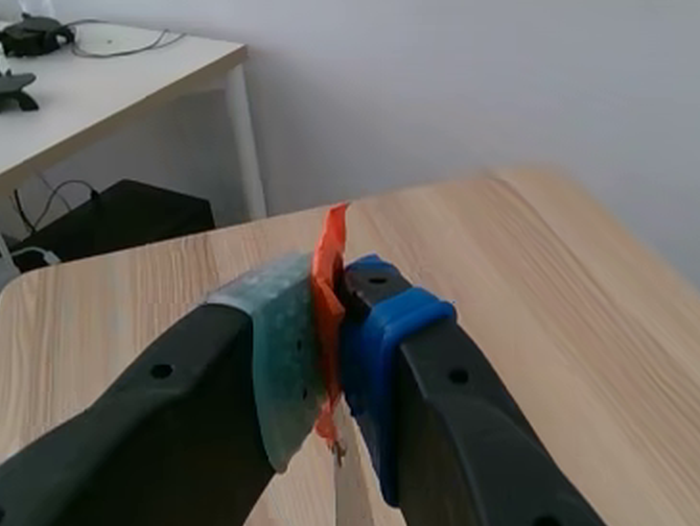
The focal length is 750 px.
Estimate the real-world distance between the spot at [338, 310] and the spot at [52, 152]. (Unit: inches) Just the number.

38.8

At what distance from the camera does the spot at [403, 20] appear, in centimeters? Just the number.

109.7

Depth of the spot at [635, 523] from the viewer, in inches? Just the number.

18.3

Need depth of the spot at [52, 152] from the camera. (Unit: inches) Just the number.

39.8

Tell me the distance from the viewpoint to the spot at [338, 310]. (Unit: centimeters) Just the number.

11.8

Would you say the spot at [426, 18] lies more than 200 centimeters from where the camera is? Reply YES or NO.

NO.

